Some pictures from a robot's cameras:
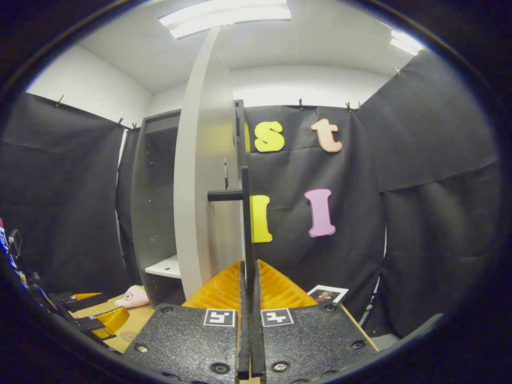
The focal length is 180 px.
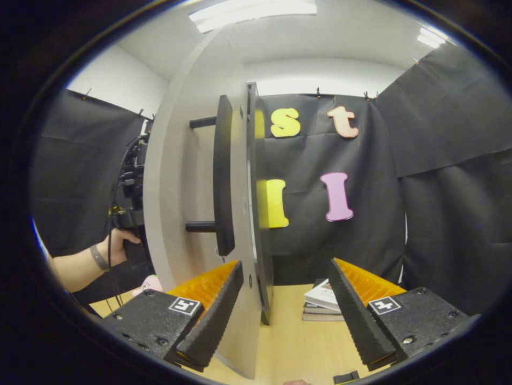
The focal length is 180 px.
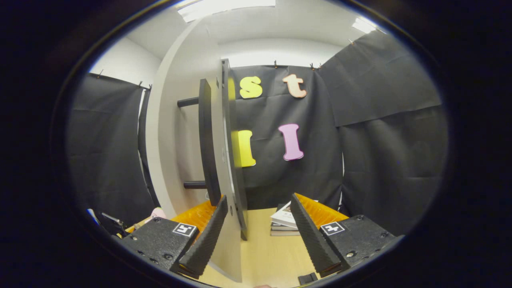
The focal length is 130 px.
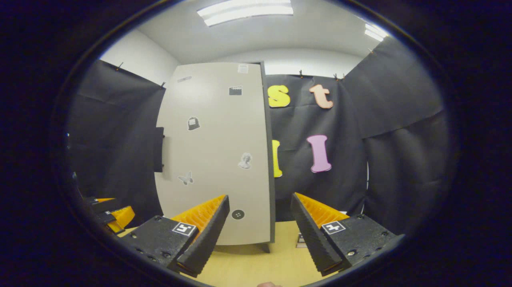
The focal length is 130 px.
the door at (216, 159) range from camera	0.35 m.
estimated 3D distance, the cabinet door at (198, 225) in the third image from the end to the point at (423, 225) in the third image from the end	1.00 m.
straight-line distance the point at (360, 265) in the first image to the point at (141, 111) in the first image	2.32 m.
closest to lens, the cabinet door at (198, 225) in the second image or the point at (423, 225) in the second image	The cabinet door at (198, 225) in the second image.
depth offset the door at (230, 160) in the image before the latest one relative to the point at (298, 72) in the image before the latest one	-0.53 m.
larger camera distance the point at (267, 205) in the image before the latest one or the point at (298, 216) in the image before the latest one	The point at (267, 205) in the image before the latest one.
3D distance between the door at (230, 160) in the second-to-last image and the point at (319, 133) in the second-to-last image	0.76 m.
